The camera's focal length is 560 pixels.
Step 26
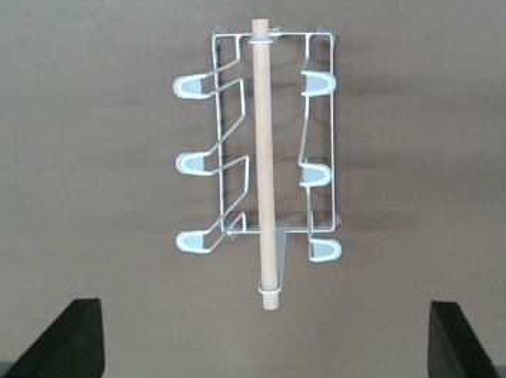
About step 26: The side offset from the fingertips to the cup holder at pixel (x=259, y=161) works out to 2.4 centimeters to the left.
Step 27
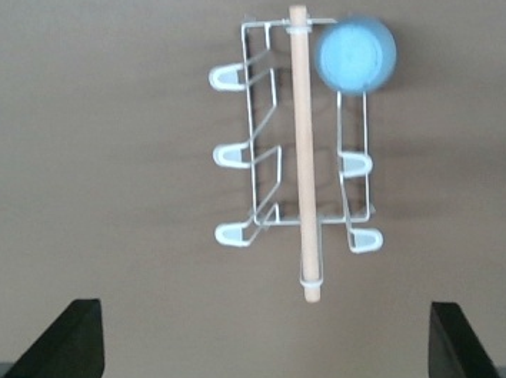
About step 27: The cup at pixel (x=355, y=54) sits 31.5 centimeters from the gripper's fingertips.
